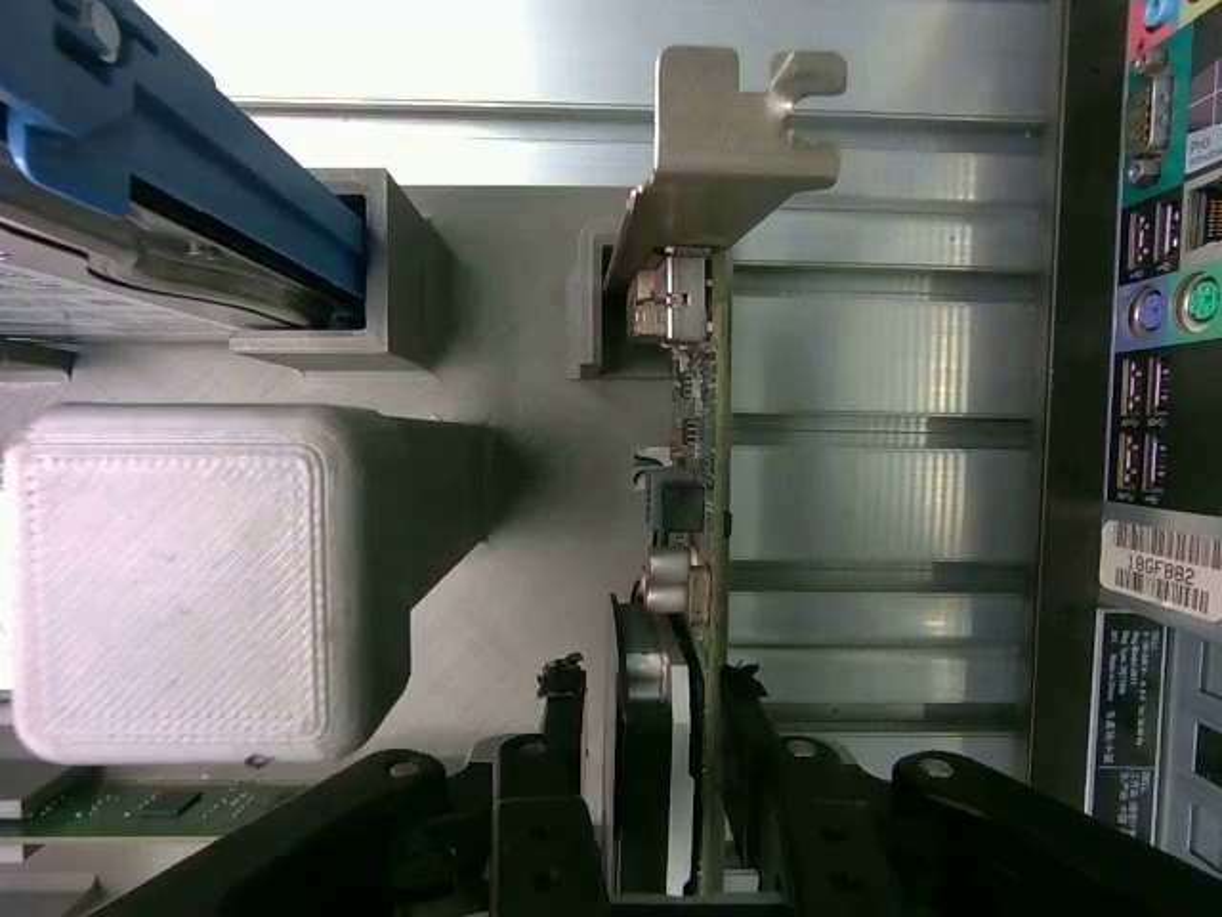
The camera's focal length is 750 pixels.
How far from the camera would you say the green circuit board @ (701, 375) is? 12.8cm
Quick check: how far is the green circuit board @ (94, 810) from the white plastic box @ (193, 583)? 17.4cm
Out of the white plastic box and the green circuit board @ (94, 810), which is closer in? the white plastic box
